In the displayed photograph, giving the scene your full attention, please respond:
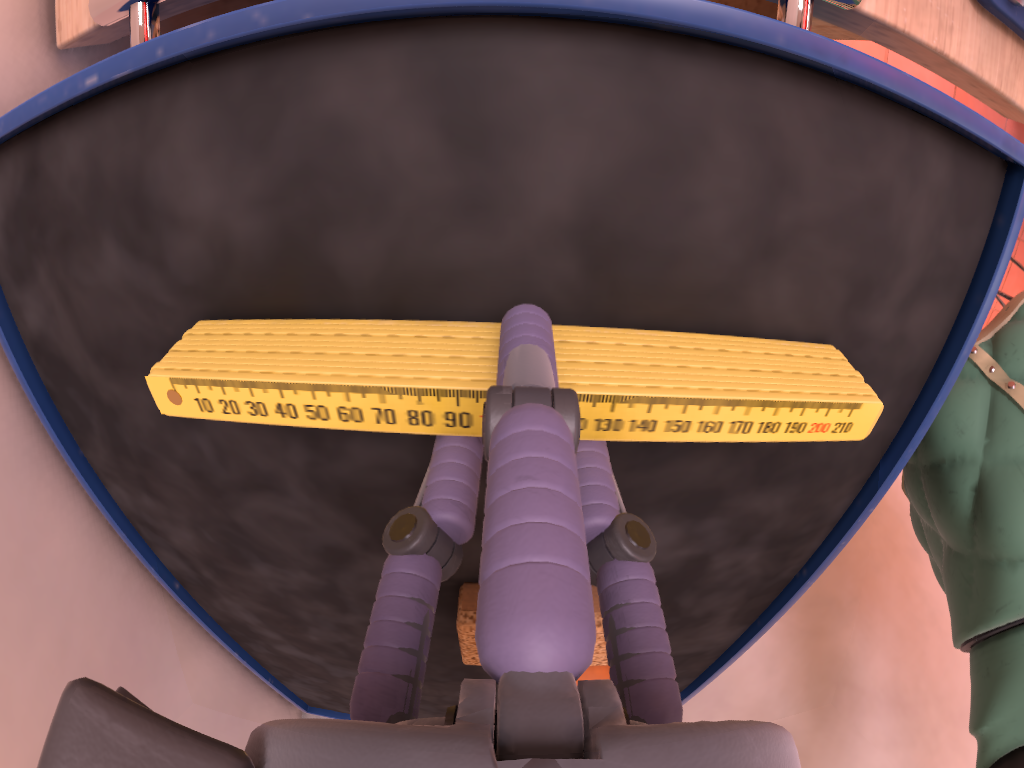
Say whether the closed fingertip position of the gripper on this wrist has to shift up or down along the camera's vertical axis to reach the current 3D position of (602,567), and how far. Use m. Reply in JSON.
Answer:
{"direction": "down", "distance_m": 0.036}

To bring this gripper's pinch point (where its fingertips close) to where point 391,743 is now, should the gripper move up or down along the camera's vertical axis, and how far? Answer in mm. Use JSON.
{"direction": "down", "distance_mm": 24}

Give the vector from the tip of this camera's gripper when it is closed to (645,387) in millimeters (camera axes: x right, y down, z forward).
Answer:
(32, -6, -11)

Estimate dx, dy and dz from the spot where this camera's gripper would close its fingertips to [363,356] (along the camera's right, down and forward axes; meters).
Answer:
(-0.044, -0.014, -0.005)

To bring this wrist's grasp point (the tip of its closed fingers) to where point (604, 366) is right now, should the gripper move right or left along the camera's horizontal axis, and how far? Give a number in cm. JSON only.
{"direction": "right", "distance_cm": 2.2}

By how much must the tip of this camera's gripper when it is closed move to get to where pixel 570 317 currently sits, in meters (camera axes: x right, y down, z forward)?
(0.015, -0.028, 0.014)

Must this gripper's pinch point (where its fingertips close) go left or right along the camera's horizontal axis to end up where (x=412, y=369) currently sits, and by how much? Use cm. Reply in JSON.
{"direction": "left", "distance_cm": 2.9}

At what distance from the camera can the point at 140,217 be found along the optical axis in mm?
121

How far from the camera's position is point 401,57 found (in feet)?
0.324

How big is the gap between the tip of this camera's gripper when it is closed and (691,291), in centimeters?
6.4

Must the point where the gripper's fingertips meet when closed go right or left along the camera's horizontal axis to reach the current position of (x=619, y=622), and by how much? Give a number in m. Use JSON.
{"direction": "right", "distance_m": 0.020}

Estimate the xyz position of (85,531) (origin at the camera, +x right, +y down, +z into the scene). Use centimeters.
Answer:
(-28.1, 9.7, 21.0)

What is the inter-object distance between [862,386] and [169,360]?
0.723ft

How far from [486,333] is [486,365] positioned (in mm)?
15

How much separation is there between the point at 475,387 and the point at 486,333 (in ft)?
0.083

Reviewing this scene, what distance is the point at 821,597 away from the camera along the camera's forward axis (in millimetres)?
659

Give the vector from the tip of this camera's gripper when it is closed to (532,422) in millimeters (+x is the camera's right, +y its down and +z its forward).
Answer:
(0, -1, -59)

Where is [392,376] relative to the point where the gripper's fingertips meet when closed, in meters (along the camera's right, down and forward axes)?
(-0.034, -0.009, -0.012)

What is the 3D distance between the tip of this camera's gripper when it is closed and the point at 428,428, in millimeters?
27

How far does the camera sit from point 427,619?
0.091m
